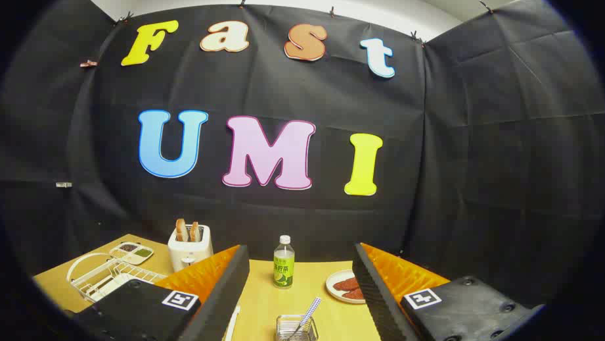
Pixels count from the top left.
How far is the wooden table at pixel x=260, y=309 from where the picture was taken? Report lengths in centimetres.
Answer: About 43.8 centimetres.
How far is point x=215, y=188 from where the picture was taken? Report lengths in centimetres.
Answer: About 75.7 centimetres.
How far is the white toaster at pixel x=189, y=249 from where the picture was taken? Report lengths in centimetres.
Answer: About 47.5 centimetres.
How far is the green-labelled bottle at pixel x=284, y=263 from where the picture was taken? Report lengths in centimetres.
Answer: About 52.7 centimetres.
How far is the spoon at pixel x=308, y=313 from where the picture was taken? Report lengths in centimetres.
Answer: About 33.6 centimetres.
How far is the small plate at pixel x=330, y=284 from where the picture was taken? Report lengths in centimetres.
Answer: About 56.8 centimetres.
